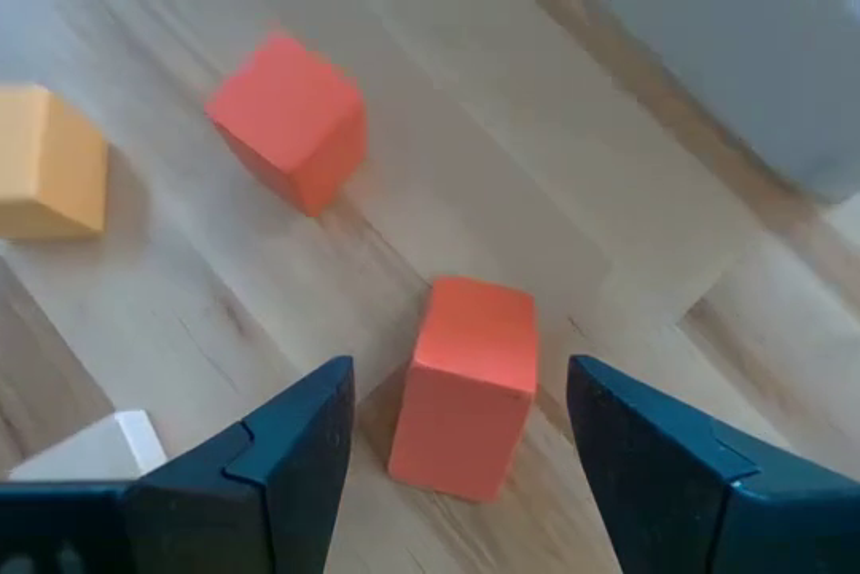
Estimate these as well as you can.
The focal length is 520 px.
**Question:** Left or right: which way does the upright red block near (465, 391) travel to reach the red cube near (289, 117) in this shot?
**Answer:** left

**Question:** Tell me: which way should the gripper move sideways to avoid the light wood block near (94, 447), left or right?
**Answer:** right

**Question:** If the goal is clearance from the orange cube near (8, 160), is the correct sideways move for the gripper right or left?
**Answer:** right

